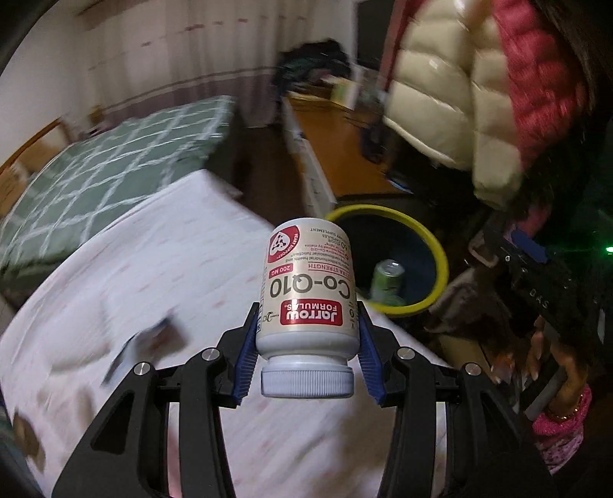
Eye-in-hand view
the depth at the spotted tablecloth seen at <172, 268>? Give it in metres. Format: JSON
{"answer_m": 0.282}
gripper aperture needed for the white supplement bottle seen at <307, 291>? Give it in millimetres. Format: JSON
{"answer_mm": 42}
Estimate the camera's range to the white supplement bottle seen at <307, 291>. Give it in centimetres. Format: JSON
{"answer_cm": 9.3}
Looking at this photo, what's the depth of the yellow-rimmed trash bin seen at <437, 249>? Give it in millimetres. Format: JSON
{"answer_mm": 383}
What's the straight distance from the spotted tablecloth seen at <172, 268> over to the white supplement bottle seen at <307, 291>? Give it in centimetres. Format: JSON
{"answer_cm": 25.9}
